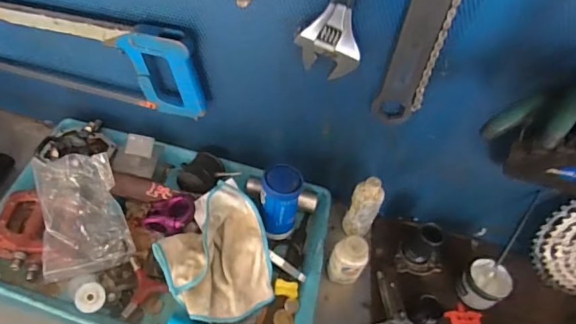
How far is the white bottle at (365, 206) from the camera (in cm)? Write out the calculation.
Edges: (375, 177), (353, 235)
Physical size ≈ 9.0 cm
Apparent size = √((375 - 353)² + (235 - 177)²) = 62 px
Focal length ≈ 450 px
Distance from the camera = focal length × physical size / apparent size = 450 × 9.0 / 62 = 65.3 cm
